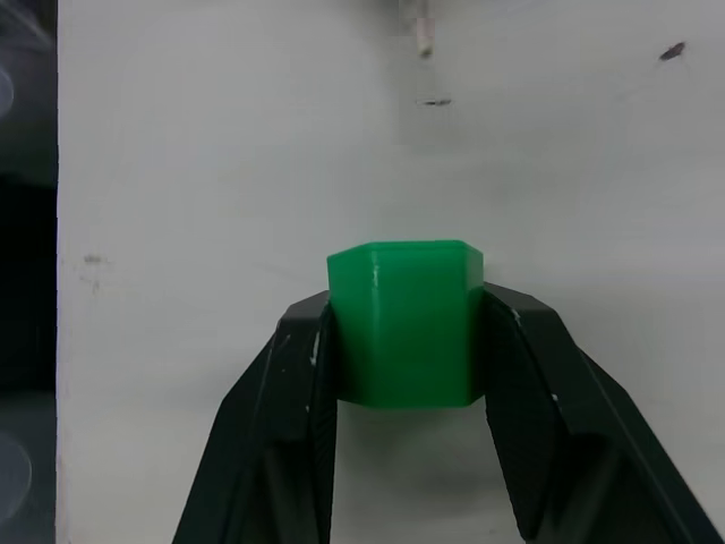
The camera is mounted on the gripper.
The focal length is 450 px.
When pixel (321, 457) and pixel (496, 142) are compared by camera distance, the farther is pixel (496, 142).
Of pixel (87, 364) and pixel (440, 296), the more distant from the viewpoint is pixel (87, 364).
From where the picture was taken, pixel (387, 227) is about 4 inches away.
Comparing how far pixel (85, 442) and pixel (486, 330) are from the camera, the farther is pixel (85, 442).
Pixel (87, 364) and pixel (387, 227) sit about 3 inches from each other.
